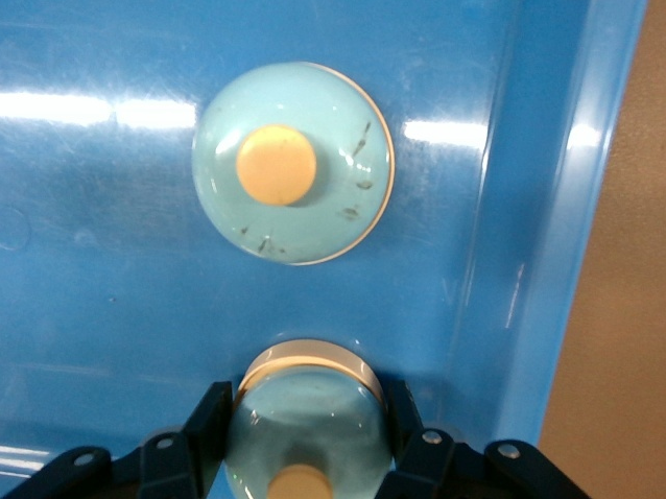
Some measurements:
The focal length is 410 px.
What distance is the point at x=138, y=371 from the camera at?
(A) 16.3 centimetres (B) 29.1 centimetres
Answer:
(A)
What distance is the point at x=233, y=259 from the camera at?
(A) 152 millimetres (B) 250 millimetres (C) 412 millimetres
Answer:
(A)
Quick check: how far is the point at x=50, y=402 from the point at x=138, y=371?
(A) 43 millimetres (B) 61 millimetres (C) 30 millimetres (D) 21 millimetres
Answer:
(A)
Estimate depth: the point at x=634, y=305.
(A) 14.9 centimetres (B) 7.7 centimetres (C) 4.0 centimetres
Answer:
(A)
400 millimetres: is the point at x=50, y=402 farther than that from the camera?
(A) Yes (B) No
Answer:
(B)
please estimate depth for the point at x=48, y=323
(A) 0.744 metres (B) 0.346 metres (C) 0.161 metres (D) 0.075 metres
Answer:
(C)
